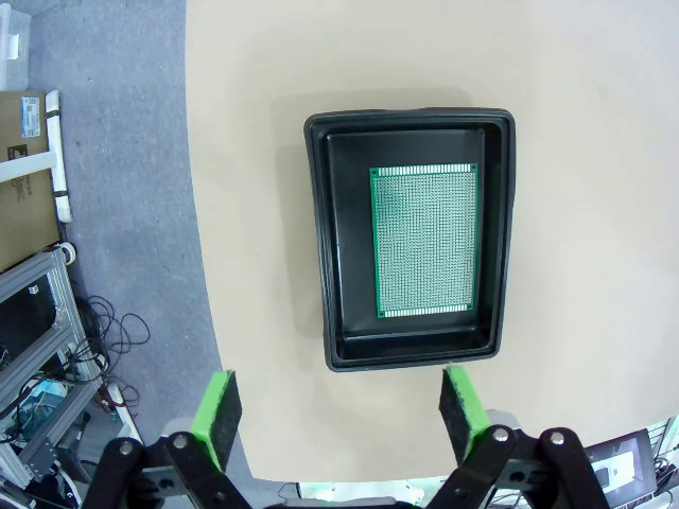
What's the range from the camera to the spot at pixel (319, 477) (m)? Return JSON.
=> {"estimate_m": 0.380}
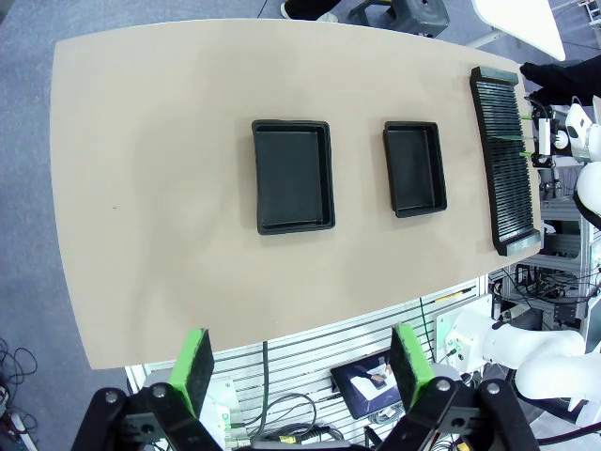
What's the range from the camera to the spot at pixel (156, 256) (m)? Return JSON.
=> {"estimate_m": 0.521}
